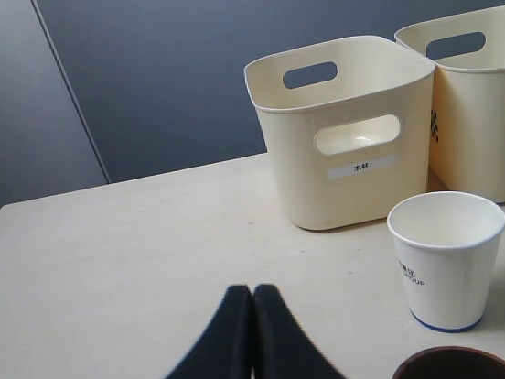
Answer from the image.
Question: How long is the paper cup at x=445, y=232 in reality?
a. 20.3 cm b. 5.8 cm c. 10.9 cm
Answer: c

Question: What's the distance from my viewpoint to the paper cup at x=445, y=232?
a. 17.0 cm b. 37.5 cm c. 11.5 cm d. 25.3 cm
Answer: b

